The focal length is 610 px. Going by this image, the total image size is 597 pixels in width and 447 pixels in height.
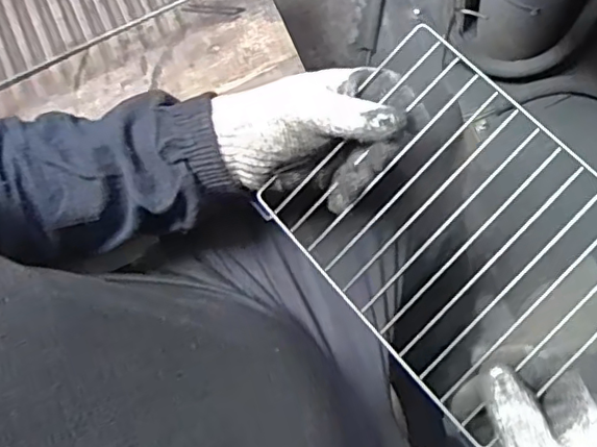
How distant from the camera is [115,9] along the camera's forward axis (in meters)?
0.673

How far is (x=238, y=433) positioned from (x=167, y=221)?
0.672 feet

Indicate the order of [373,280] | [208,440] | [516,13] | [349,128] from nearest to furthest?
1. [208,440]
2. [349,128]
3. [373,280]
4. [516,13]

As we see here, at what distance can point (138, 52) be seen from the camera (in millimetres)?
641

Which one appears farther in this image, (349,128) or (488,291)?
(488,291)

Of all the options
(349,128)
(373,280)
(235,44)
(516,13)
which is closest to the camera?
(349,128)

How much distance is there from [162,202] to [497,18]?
61.7cm

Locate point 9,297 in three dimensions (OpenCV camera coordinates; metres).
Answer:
(-0.128, 0.031, 0.318)

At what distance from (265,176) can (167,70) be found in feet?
0.715

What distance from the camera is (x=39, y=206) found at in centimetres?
47.7

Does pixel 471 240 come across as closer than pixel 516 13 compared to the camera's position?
Yes

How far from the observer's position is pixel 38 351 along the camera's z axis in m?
0.310

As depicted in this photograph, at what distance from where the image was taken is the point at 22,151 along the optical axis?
18.72 inches

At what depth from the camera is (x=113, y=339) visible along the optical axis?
1.122ft

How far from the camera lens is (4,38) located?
69.8cm

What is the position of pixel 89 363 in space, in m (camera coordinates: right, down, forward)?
(-0.095, 0.063, 0.323)

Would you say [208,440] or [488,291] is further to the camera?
[488,291]

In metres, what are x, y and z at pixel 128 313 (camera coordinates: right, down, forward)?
(-0.088, 0.046, 0.365)

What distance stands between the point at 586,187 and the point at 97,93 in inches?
19.91

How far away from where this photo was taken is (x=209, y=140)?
1.516 feet

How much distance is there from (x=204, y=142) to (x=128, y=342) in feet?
0.546

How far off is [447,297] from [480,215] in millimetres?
96

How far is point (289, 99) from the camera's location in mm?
450
